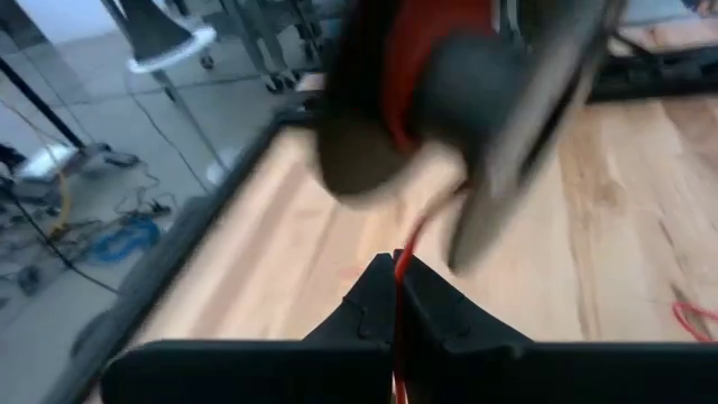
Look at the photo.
How far from pixel x=558, y=174 is pixel x=356, y=245? Give it in centimeters. Number only. Answer: 20.0
I'm trying to figure out if pixel x=558, y=174 or pixel x=157, y=181 is closer to the camera. Which? Answer: pixel x=558, y=174
Depth of pixel x=356, y=245 from the viewer? Give it in centimeters. Number only. Answer: 34.2
